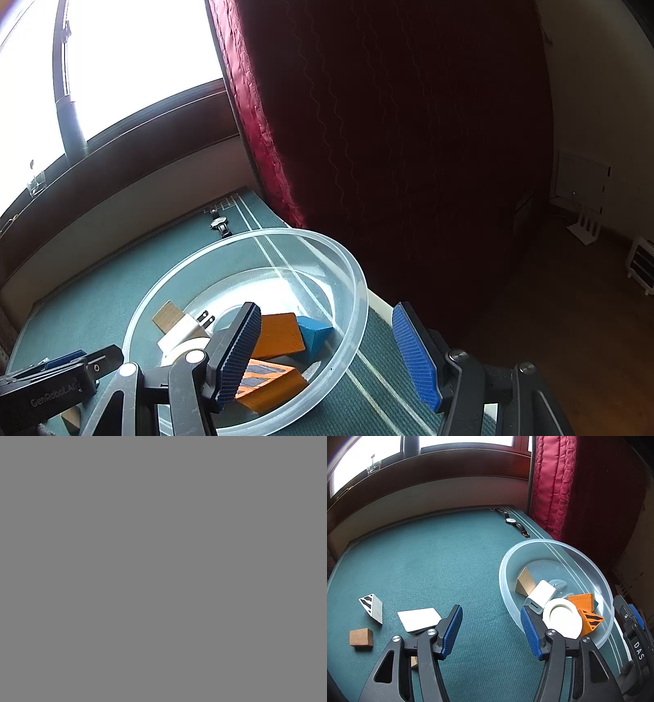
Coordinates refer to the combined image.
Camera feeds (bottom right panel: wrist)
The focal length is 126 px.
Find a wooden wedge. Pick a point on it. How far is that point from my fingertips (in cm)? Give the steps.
Where the fingertips would meet: at (490, 607), depth ≈ 13.1 cm
Wooden wedge: at (525, 583), depth ≈ 18.3 cm
Ahead = object depth - fingertip depth = 18.3 - 13.1 = 5.2 cm
Right of the fingertips ≈ 5.2 cm
Down from the fingertips ≈ -2.1 cm
Distance = sqrt(ahead^2 + right^2 + down^2) = sqrt(5.2^2 + 5.2^2 + (-2.1)^2) = 7.6 cm
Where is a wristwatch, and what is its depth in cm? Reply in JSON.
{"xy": [512, 520], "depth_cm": 35.0}
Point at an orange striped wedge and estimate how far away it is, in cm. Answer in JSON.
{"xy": [590, 621], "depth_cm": 13.0}
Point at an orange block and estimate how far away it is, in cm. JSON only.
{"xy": [582, 602], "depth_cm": 15.3}
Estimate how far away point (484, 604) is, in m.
0.18
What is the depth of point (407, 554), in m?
0.24
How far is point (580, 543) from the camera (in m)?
0.34
